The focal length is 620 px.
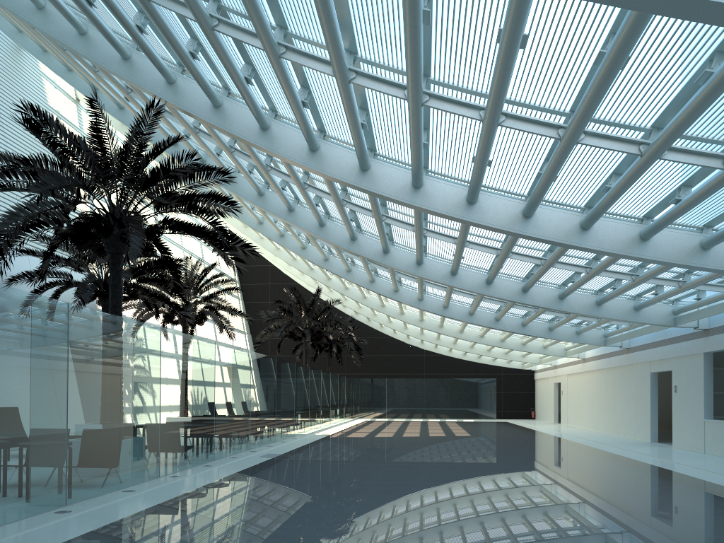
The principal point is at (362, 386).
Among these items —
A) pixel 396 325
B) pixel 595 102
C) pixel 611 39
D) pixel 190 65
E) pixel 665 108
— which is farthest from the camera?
pixel 396 325

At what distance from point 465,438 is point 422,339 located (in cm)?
1304

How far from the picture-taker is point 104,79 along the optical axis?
48.5ft

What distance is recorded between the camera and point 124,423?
953 centimetres

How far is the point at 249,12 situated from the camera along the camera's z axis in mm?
6806

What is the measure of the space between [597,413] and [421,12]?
74.6 feet

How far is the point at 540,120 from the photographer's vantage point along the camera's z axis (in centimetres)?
731

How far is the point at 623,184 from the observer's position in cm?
807

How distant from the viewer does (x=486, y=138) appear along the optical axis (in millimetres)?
7744

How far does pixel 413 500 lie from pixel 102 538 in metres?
4.17

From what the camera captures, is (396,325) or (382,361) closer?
(396,325)

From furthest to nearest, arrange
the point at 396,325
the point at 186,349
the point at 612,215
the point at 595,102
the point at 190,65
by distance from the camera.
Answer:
the point at 396,325 → the point at 186,349 → the point at 612,215 → the point at 190,65 → the point at 595,102

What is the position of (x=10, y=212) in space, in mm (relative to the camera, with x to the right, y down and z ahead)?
(-5766, -2848, 10104)

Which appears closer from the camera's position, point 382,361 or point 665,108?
point 665,108

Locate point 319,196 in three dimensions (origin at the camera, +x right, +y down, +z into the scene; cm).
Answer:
(-94, -426, 1383)

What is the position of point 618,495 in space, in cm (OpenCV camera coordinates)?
(387, 166, 930)

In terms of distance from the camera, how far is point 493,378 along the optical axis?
129 ft

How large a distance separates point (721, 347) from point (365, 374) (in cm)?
2786

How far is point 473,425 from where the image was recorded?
32.7 metres

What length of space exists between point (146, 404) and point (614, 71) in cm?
817

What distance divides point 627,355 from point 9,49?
76.1 feet

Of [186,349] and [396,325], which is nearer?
[186,349]

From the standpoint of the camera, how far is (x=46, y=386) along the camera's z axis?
7.57 m
